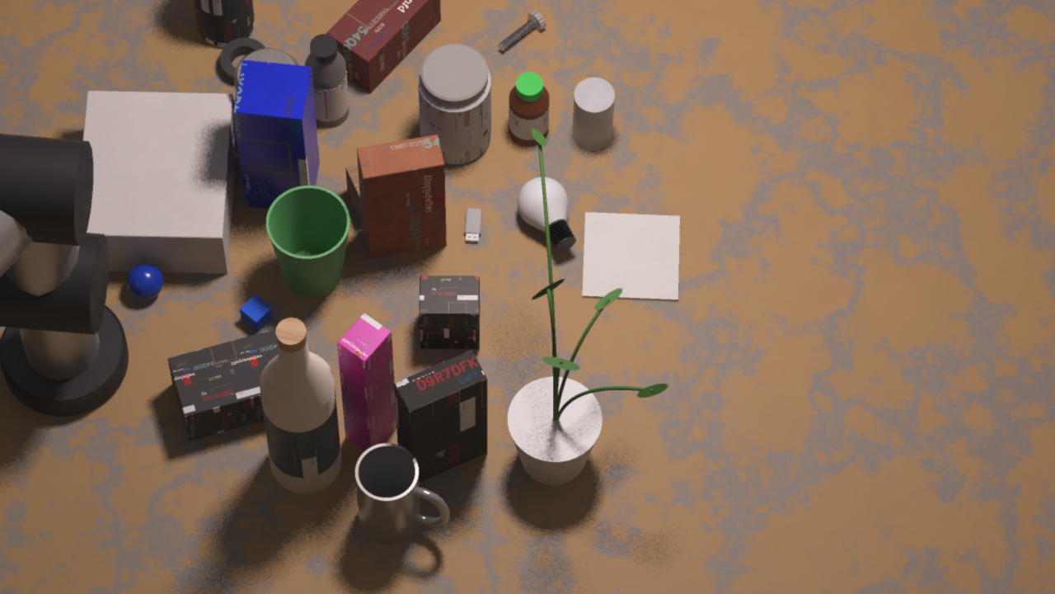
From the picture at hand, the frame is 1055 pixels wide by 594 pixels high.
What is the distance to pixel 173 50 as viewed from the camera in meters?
3.75

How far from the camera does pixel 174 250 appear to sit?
3.57m

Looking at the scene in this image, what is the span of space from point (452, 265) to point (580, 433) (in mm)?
296

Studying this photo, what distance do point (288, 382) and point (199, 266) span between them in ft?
1.13

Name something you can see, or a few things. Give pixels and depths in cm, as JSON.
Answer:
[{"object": "bottle", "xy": [300, 413], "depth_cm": 332.8}, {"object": "ball", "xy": [145, 281], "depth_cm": 357.0}]

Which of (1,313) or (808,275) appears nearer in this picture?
(1,313)

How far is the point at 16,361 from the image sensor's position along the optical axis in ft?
11.57

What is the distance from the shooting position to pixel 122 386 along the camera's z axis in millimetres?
3552

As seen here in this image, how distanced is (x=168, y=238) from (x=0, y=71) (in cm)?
34.3

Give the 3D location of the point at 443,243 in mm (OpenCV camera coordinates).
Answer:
(-93, -59, 3631)

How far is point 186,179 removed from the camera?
358.0cm

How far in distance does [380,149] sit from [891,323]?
0.59 meters

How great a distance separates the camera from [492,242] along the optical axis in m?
3.64

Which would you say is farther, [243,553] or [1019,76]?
[1019,76]

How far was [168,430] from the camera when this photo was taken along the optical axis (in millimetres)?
3528

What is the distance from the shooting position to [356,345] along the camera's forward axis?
3.33m

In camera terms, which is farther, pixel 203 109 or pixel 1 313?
pixel 203 109

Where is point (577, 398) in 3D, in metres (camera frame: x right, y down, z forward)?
(0.052, 0.107, 3.451)
